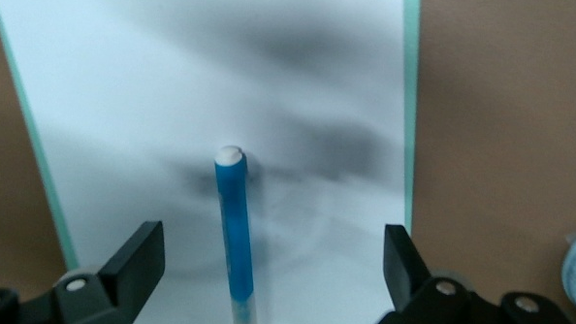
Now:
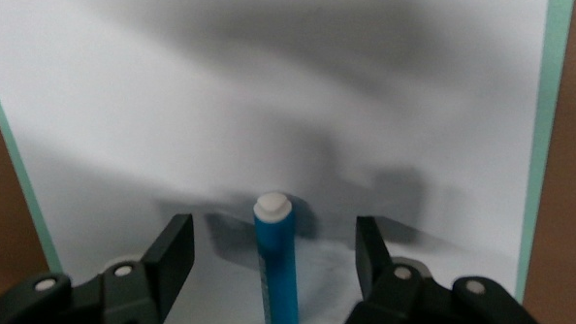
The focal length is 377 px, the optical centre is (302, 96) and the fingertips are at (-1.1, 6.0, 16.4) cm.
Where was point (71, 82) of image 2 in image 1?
[80, 70]
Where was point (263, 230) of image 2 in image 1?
[220, 180]
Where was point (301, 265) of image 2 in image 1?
[252, 205]
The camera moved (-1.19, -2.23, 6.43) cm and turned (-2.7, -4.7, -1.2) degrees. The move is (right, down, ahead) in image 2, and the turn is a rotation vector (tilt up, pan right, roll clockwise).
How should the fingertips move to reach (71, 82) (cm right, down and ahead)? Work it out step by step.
In image 1: (80, 70)
Lens distortion: small
Without the rotation = (80, 70) rotated by (2.7, 4.7, 1.2) degrees = (120, 49)
Parallax in x = 120 - 71 = 49 px
Pixels from centre = 120 - 302 = -182 px
Depth = (focal length * move right - pixels from centre * move ahead) / parallax = (377 * (-1.19) - (-182) * 6.43) / 49 = (-448.63 - (-1170.26)) / 49 = 721.63 / 49 = 14.7 cm
Right of the camera = (x - centre x) * depth / focal length = (71 - 302) * 14.7 / 377 = -9.0 cm
Down from the camera = (y - centre y) * depth / focal length = (82 - 96) * 14.7 / 377 = -0.5 cm
From the fingertips = (right, down, depth) - fingertips = (-9.0, -0.5, 14.7) - (-1.1, 6.0, 16.4) = (-7.9, -6.5, -1.7) cm
If I closed now, would that point be between the fingertips? no
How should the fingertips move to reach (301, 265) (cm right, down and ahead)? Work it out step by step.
In image 1: (252, 205)
Lens distortion: small
Without the rotation = (252, 205) rotated by (2.7, 4.7, 1.2) degrees = (282, 185)
Parallax in y = 185 - 265 = -80 px
Pixels from centre = 185 - 96 = 89 px
Depth = (focal length * move down - pixels from centre * move ahead) / parallax = (377 * (-2.23) - 89 * 6.43) / (-80) = (-840.71 - 572.27) / (-80) = -1412.98 / (-80) = 17.7 cm
Right of the camera = (x - centre x) * depth / focal length = (301 - 302) * 17.7 / 377 = 0.0 cm
Down from the camera = (y - centre y) * depth / focal length = (265 - 96) * 17.7 / 377 = 7.9 cm
From the fingertips = (right, down, depth) - fingertips = (0.0, 7.9, 17.7) - (-1.1, 6.0, 16.4) = (1.1, 1.9, 1.3) cm
If I closed now, would that point be between the fingertips? no
